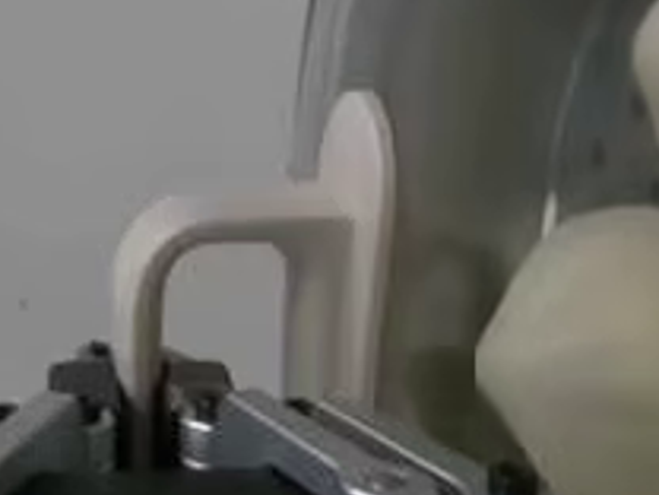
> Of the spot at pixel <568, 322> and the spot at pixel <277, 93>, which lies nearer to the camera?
the spot at pixel <568, 322>
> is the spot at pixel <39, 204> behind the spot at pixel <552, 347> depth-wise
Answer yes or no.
yes
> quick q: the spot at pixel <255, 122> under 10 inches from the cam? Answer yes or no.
no
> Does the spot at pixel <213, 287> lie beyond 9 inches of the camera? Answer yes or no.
yes
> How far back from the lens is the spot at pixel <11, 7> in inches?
about 18.4 inches
